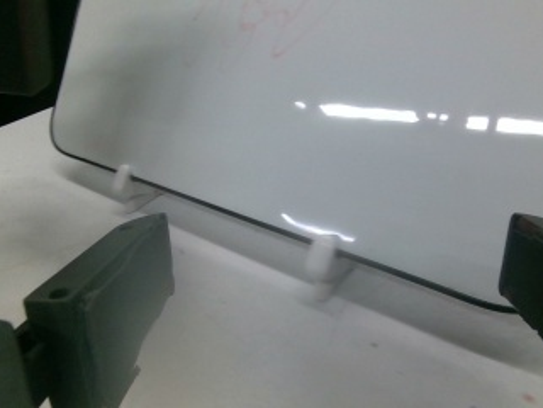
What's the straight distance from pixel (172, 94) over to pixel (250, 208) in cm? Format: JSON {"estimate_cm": 11}
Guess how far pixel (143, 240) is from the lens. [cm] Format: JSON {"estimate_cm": 8}
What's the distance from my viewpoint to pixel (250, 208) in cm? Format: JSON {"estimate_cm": 21}
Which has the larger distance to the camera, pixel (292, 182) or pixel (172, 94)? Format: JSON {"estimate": "pixel (172, 94)"}
